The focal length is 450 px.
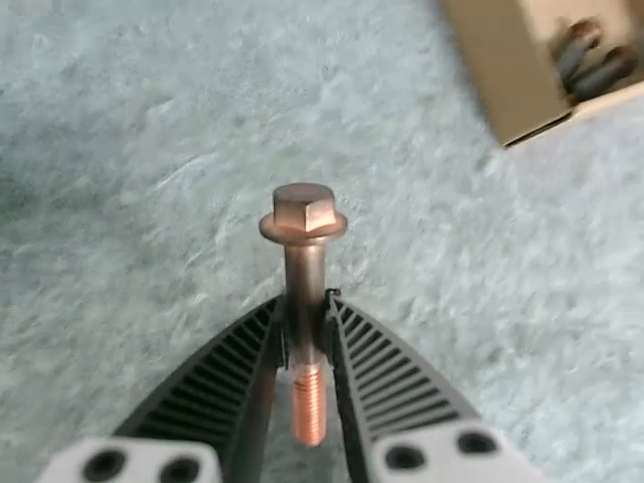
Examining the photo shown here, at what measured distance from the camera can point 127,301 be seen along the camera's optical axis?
200 mm

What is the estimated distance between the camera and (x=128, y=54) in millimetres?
217

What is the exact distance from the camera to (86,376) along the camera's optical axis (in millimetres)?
190

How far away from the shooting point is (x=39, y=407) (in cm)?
18.3

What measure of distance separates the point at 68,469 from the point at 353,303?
172 millimetres

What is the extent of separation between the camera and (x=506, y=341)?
0.254 meters

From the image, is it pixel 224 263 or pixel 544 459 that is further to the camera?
pixel 544 459

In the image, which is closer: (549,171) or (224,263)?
(224,263)

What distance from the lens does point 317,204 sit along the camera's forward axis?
11.1 centimetres

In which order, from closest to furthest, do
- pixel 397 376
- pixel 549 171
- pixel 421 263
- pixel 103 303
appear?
pixel 397 376, pixel 103 303, pixel 421 263, pixel 549 171

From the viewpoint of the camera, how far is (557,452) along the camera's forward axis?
25.3cm

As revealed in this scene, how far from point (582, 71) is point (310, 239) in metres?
0.275

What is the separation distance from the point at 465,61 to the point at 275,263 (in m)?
0.171

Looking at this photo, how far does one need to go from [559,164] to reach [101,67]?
265mm

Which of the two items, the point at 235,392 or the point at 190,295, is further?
the point at 190,295

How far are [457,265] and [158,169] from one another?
0.538ft

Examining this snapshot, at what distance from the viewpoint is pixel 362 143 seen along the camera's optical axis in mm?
247

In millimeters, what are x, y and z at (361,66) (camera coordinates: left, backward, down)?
(-22, -254, -97)

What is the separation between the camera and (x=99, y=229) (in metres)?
0.201

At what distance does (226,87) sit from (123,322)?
0.404ft

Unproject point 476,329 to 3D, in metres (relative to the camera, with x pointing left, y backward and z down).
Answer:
(-0.084, -0.250, 0.049)

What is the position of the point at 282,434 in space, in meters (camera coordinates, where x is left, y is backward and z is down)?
(0.019, -0.209, 0.089)

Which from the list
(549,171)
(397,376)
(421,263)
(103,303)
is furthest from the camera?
(549,171)
